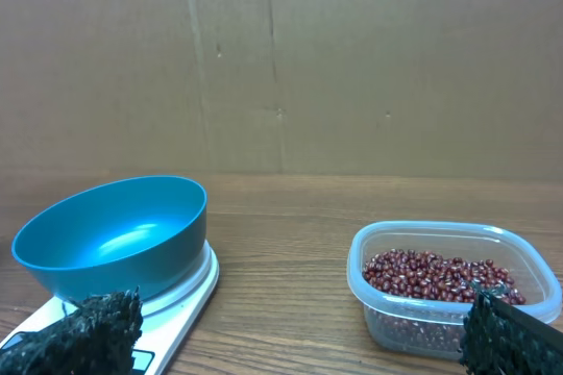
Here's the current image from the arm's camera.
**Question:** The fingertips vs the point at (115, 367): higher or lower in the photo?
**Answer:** The fingertips are higher in the photo.

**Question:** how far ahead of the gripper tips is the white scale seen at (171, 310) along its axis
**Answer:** Close to 16.6 centimeters.

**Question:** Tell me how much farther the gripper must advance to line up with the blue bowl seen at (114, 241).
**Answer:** 24.9 centimeters from the fingertips.

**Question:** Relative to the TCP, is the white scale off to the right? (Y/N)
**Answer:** N

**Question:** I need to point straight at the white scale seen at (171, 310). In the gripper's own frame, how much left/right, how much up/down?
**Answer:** Go 12.8 centimeters to the left and 16.7 centimeters down.

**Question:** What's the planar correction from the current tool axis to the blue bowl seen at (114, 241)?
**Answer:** The in-plane displacement from the gripper axis to the blue bowl seen at (114, 241) amounts to 22.1 centimeters to the left and 14.5 centimeters down.

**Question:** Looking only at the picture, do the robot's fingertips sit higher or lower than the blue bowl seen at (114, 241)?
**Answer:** In the picture, the robot's fingertips appear lower than the blue bowl seen at (114, 241).

